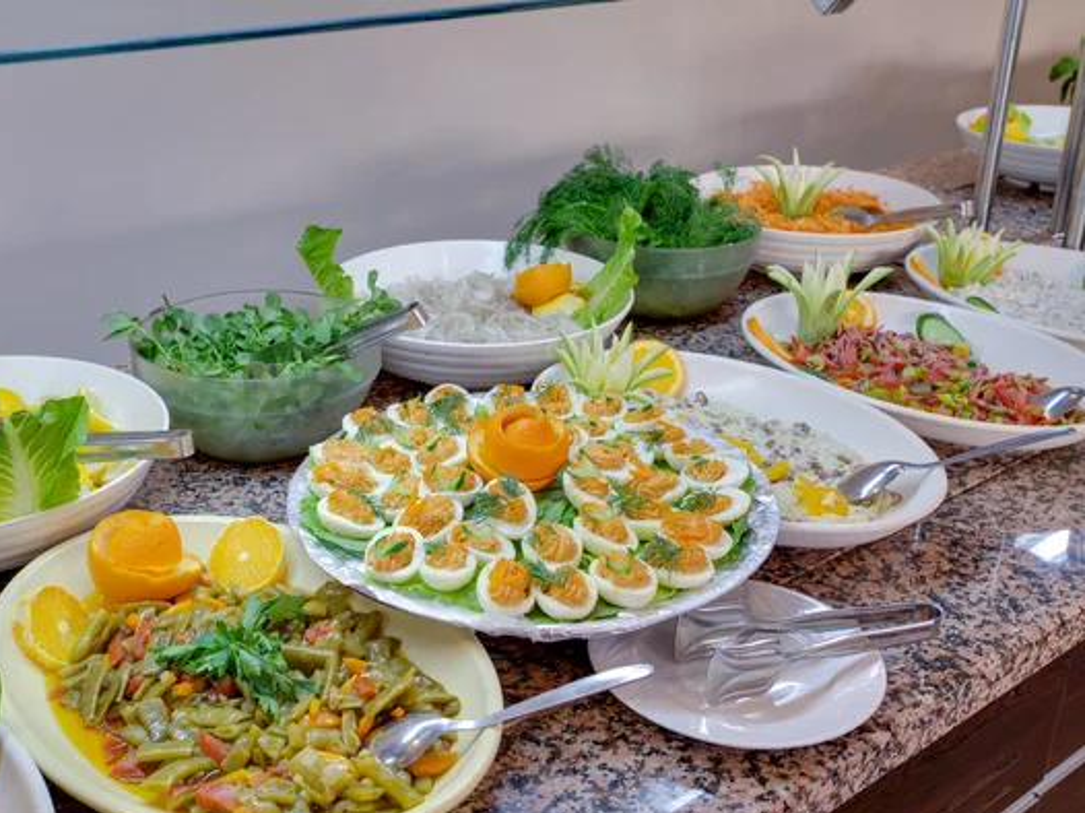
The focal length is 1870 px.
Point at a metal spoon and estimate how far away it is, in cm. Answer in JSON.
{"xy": [436, 725], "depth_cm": 121.0}
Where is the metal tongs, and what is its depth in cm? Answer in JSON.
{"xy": [791, 646], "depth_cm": 127.3}
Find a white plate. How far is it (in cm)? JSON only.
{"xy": [826, 419], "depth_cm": 167.6}
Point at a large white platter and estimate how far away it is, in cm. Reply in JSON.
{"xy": [551, 630], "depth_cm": 127.9}
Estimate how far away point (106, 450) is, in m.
1.416
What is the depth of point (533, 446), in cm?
143.1
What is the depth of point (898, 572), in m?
1.479
